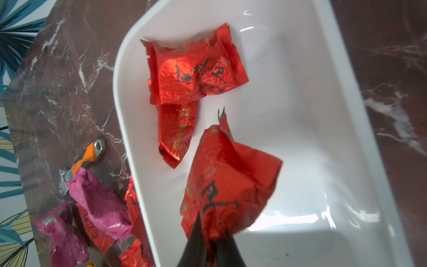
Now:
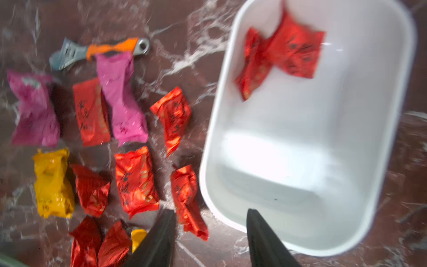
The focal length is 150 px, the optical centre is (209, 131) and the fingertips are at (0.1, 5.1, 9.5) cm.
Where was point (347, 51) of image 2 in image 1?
[260, 21]
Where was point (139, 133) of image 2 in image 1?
[126, 228]
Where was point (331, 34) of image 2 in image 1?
[233, 21]
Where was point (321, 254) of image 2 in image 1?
out of view
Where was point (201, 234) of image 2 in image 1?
out of view
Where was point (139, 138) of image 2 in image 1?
[129, 231]
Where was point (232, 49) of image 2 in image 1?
[126, 132]
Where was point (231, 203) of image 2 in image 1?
out of view
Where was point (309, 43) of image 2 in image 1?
[205, 58]
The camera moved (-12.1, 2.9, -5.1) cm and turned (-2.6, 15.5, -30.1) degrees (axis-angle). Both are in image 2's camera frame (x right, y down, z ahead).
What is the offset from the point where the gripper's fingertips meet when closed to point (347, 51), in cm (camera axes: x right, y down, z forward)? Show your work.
Same point in image 1: (260, 21)
Lens distortion: small
Corrected for the turn = (260, 21) rotated by (2.6, -15.5, 30.1) degrees = (266, 50)
Parallax in x = 266 − 347 = -81 px
Pixels from centre = 266 − 209 = 57 px
Depth = (focal length × move right − pixels from centre × move ahead) ÷ parallax = (150 × (-12.1) − 57 × (-5.1)) ÷ (-81) = (-1815 − (-290.7)) ÷ (-81) = -1524.3 ÷ (-81) = 18.8 cm
Right of the camera ≈ 17.3 cm
Down from the camera ≈ -9.4 cm
From the fingertips = (right, down, depth) − fingertips = (17.3, -9.4, 18.8) − (0.1, 5.1, 9.5) = (17.2, -14.5, 9.3) cm
Between the fingers? no
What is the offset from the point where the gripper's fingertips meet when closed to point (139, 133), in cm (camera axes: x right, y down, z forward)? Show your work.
Same point in image 1: (126, 228)
Lens distortion: small
Corrected for the turn = (126, 228) rotated by (2.6, -15.5, 30.1) degrees = (16, 164)
Parallax in x = 16 − 139 = -123 px
Pixels from centre = 16 − 209 = -193 px
Depth = (focal length × move right − pixels from centre × move ahead) ÷ parallax = (150 × (-12.1) − (-193) × (-5.1)) ÷ (-123) = (-1815 − 984.3) ÷ (-123) = -2799.3 ÷ (-123) = 22.8 cm
Right of the camera = (x − centre x) × depth ÷ focal length = (139 − 209) × 22.8 ÷ 150 = -10.6 cm
Down from the camera = (y − centre y) × depth ÷ focal length = (133 − 131) × 22.8 ÷ 150 = 0.3 cm
From the fingertips = (right, down, depth) − fingertips = (-10.6, 0.3, 22.8) − (0.1, 5.1, 9.5) = (-10.7, -4.8, 13.3) cm
Between the fingers? no
